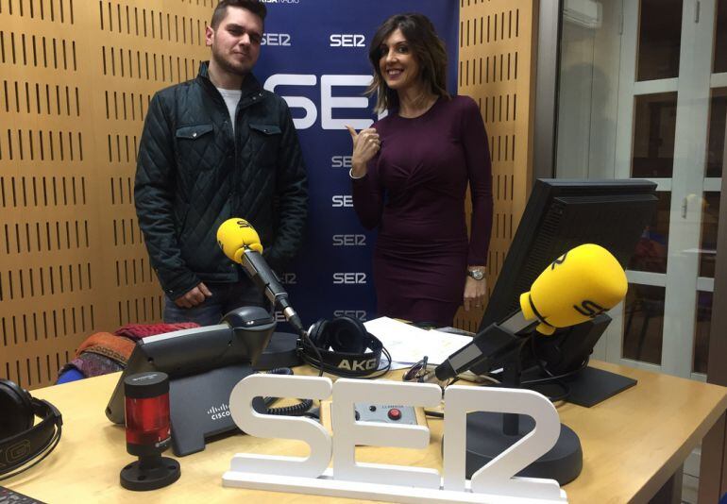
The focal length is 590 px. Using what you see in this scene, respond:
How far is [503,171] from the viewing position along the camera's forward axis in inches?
114

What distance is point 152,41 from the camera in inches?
111

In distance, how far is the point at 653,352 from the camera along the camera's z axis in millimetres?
2648

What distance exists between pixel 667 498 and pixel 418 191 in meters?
1.51

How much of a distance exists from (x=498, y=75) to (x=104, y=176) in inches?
76.2

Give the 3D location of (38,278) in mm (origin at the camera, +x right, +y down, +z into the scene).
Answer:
(-1419, 117, 2578)

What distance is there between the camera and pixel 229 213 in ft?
8.56

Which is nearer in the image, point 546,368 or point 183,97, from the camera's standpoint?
point 546,368

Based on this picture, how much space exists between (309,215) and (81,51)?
1.27 m

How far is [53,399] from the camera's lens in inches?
51.9

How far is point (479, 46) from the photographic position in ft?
9.68

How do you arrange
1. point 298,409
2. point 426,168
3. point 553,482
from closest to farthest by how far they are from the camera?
point 553,482, point 298,409, point 426,168

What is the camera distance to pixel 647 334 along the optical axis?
105 inches

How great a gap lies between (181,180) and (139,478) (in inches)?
72.3

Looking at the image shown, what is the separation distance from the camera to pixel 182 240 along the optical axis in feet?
8.57

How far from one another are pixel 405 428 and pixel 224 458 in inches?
14.0

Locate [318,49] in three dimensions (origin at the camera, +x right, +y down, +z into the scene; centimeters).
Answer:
(-22, -100, 292)

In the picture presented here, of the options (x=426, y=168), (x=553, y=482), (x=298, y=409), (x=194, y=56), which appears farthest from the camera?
(x=194, y=56)

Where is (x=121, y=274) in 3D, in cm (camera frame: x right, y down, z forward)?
(-116, 11, 282)

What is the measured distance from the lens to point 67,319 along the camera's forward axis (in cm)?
266

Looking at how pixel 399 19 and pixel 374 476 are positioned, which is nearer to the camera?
pixel 374 476

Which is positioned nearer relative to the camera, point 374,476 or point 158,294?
point 374,476

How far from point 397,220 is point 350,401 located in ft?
5.62
